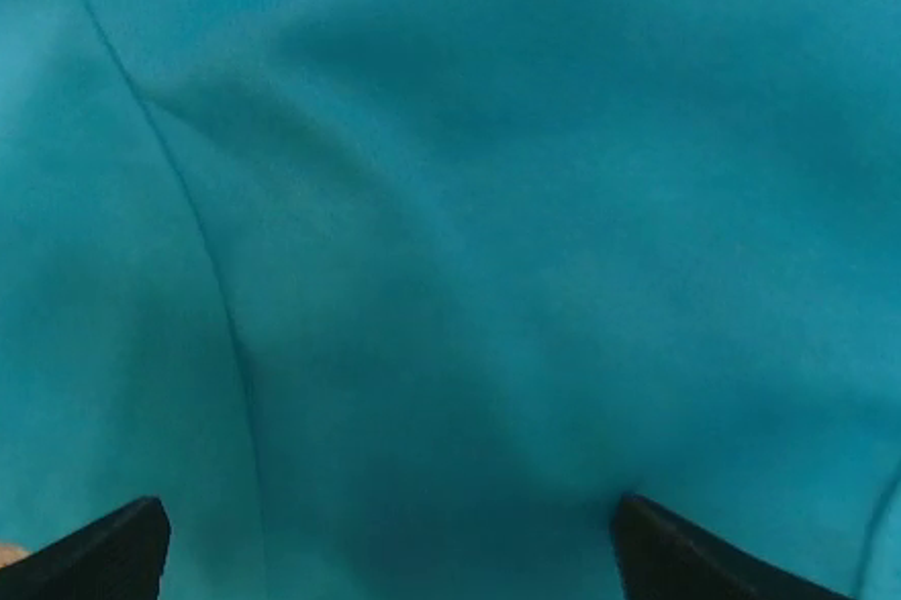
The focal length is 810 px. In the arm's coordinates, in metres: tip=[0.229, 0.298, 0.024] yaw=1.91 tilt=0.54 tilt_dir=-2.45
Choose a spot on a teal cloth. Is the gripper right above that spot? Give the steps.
Teal cloth: at (383, 239)
Going straight down, the gripper lands at: (397, 502)
Error right in the image ~ -0.002 m
Error up in the image ~ 0.051 m
Image right, in the arm's axes = (cos(yaw), sin(yaw)) = (cos(1.91), sin(1.91)) = (-0.333, 0.943)
Image up, in the arm's axes = (-sin(yaw), cos(yaw)) = (-0.943, -0.333)
Move = error right * image right + error up * image up = -0.002 * (-0.333, 0.943) + 0.051 * (-0.943, -0.333) = (-0.047, -0.019) m
Target = tip + move = (0.229, 0.298) + (-0.047, -0.019) = (0.182, 0.279) m
Length of the move = sqrt((-0.047)**2 + (-0.019)**2) = 0.051 m
Lined up (within 0.02 m)? 0.051 >= 0.02, so no
